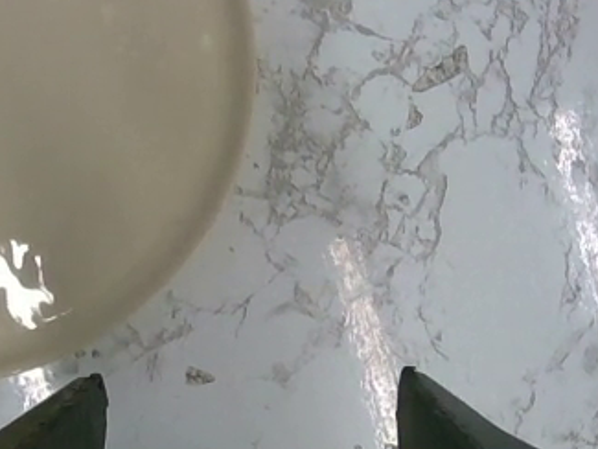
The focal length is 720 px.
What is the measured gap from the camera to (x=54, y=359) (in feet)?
0.81

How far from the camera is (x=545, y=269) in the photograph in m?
0.30

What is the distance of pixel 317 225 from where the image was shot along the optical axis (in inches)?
10.71

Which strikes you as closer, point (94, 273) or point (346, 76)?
point (94, 273)

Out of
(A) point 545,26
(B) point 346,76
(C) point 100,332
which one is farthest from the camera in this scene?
(A) point 545,26

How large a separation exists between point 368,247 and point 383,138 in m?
0.04

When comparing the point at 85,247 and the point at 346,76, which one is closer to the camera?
the point at 85,247

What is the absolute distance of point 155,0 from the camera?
25.7cm

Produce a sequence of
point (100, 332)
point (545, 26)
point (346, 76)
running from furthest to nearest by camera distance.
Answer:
point (545, 26)
point (346, 76)
point (100, 332)

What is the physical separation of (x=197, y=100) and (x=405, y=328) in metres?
0.12

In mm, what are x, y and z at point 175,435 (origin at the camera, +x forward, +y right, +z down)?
(258, -45, 78)

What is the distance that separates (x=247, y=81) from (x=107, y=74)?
1.94 inches

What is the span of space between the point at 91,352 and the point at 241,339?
5.5 centimetres

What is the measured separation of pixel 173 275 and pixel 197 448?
0.219ft

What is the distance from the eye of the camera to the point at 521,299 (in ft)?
0.96

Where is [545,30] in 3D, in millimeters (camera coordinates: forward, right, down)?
(296, 96, -75)

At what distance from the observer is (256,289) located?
26.6 centimetres

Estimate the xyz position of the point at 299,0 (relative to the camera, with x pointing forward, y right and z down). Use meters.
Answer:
(0.271, 0.000, -0.080)

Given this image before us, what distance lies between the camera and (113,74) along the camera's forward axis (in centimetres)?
25.4

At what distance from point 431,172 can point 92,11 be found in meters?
0.14

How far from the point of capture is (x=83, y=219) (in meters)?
0.25

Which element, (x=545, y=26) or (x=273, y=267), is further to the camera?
(x=545, y=26)

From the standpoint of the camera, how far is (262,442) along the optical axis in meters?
0.27
